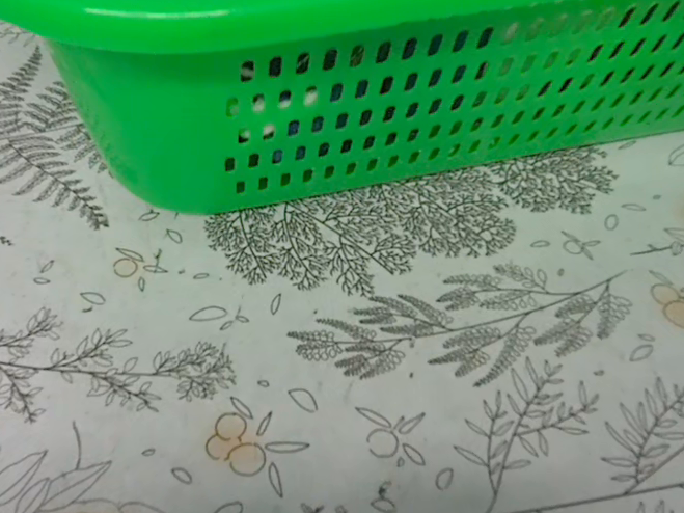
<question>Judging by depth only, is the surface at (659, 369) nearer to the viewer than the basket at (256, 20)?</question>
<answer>No.</answer>
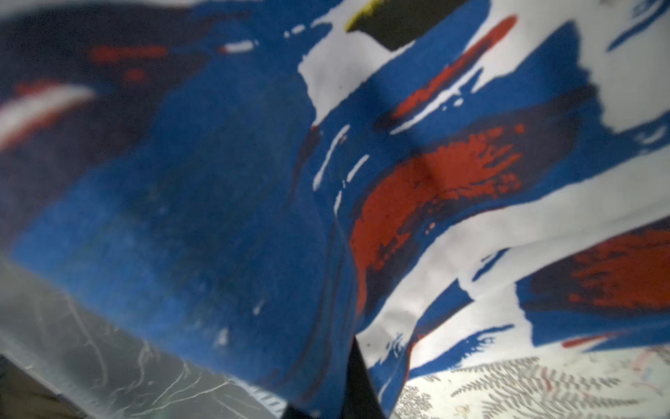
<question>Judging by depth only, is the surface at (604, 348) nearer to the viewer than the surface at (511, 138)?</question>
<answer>No.</answer>
